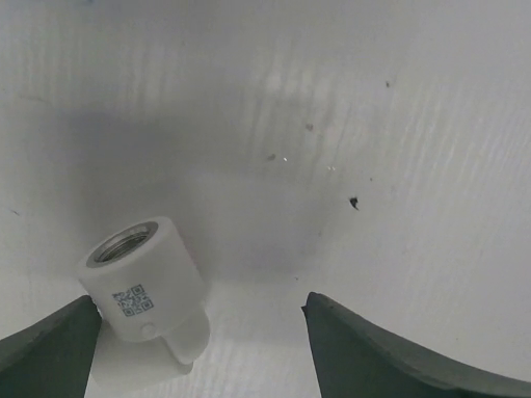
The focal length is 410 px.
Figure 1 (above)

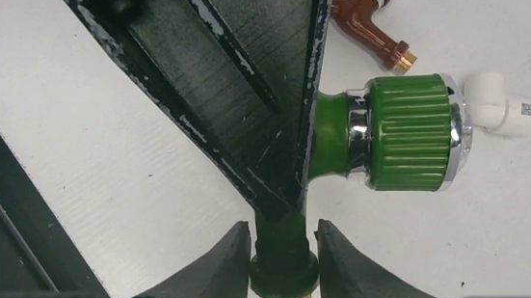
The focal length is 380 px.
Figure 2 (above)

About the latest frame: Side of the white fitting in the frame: right.
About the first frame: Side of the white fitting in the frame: left.
